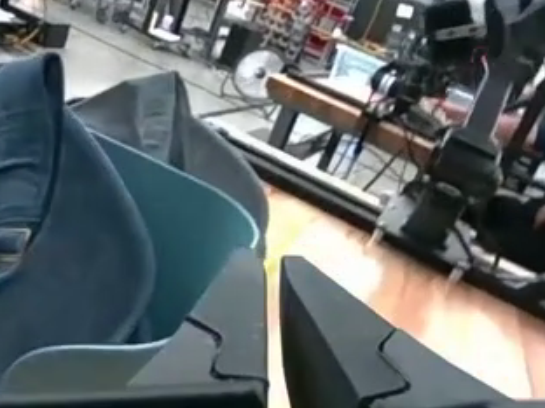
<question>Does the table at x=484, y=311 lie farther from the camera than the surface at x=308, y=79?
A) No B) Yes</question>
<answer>A)</answer>
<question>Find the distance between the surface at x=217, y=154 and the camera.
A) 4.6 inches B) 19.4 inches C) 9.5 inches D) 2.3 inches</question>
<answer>B)</answer>
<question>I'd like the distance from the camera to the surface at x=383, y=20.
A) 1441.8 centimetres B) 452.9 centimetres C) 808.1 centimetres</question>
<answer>B)</answer>
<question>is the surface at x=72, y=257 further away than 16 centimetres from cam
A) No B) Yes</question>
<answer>B)</answer>
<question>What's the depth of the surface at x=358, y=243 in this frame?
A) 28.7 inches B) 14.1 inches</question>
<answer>A)</answer>
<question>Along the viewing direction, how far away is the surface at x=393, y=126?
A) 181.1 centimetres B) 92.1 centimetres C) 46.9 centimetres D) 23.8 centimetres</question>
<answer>A)</answer>
